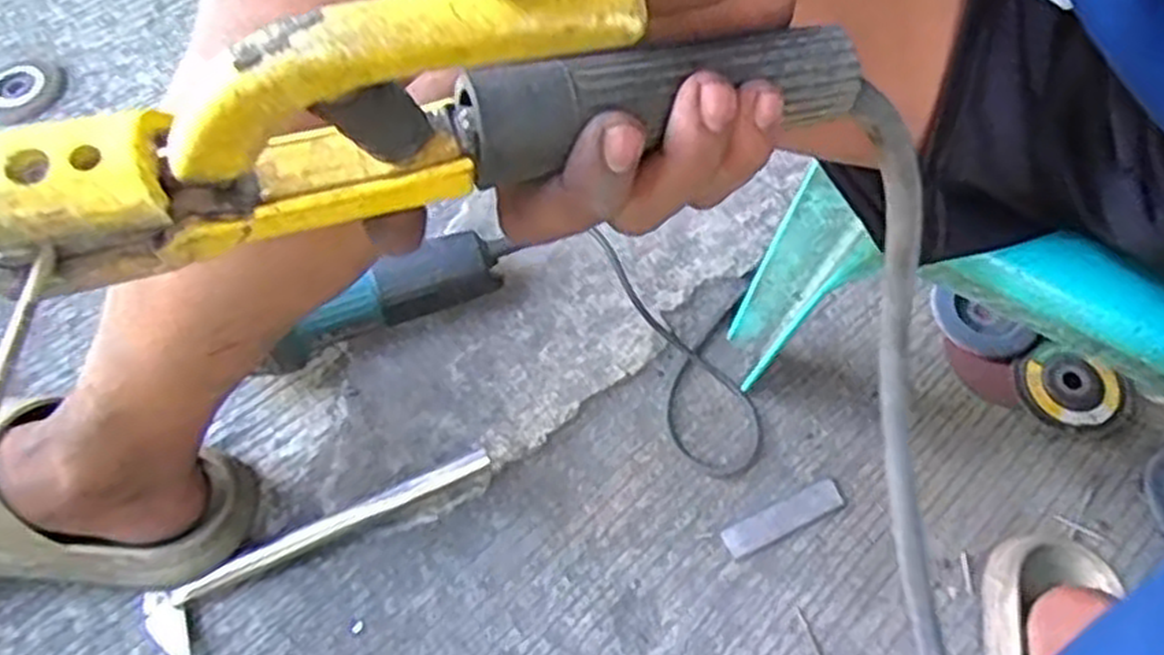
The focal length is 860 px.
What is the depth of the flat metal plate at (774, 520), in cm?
66.4
